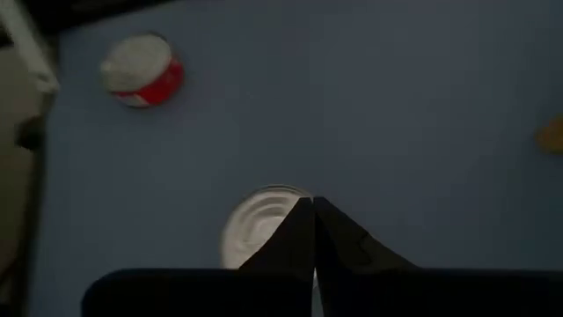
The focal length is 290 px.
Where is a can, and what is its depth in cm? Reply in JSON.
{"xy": [142, 65], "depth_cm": 30.5}
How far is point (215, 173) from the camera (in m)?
0.275
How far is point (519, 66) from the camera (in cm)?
28.2
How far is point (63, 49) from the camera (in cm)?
37.9
